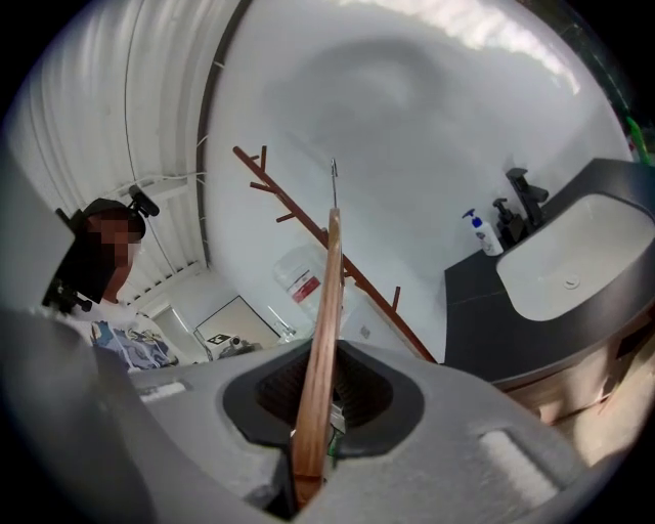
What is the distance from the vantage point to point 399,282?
70.6 cm

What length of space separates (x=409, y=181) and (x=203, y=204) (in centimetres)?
225.9

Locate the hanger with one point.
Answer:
[321,337]

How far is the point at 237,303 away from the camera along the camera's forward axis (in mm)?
2377

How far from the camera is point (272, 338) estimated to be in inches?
89.05

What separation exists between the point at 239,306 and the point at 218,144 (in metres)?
2.313

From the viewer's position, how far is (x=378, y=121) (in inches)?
16.82

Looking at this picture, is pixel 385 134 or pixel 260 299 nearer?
pixel 385 134

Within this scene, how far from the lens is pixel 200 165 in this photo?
3.871 feet

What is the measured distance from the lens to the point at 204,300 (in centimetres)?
231.9

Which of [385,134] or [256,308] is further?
[256,308]

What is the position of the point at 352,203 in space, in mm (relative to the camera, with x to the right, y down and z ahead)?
(105, -256, 646)

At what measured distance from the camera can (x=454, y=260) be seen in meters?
0.515

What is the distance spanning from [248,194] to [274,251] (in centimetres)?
47.2

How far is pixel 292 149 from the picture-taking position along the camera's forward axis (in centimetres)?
65.9

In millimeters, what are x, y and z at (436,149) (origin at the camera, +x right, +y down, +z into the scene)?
(355, -369, 383)

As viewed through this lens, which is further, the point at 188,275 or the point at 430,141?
the point at 188,275

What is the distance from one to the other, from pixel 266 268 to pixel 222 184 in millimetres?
876
